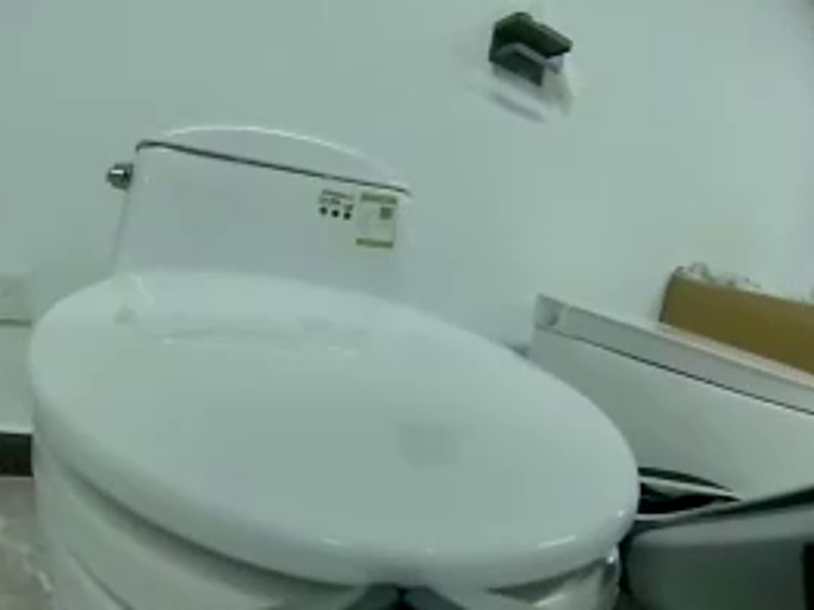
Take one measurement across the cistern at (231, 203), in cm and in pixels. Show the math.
Actual size ≈ 36.4 cm
Edge pixels: (120, 192), (404, 221)
Size in the image = √((404 - 120)² + (221 - 192)²) = 285 px
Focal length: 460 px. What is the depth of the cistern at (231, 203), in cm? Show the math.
Distance = focal length × actual size / size in the image = 460 × 36.4 / 285 = 58.8 cm
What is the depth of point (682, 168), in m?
1.357
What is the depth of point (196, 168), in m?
0.522
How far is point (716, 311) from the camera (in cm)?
130.5
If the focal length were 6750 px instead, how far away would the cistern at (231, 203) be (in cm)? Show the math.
Distance = focal length × actual size / size in the image = 6750 × 36.4 / 285 = 862.1 cm
